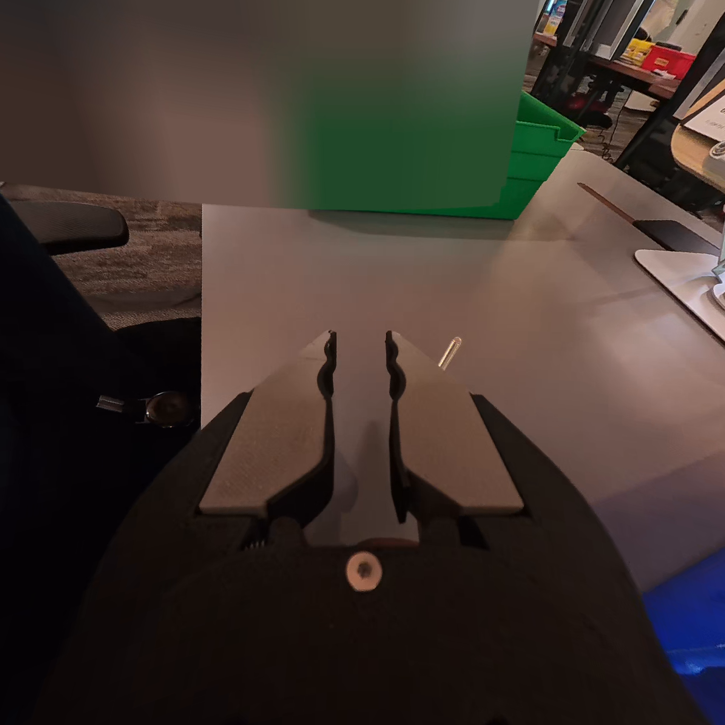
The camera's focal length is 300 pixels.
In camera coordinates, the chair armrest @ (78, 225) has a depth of 0.352 m.
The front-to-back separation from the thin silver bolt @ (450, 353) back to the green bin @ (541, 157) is 0.124 m.
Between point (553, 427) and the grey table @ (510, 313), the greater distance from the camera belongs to the grey table @ (510, 313).
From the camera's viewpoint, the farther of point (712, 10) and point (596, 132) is point (712, 10).
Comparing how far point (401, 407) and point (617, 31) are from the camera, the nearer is point (401, 407).
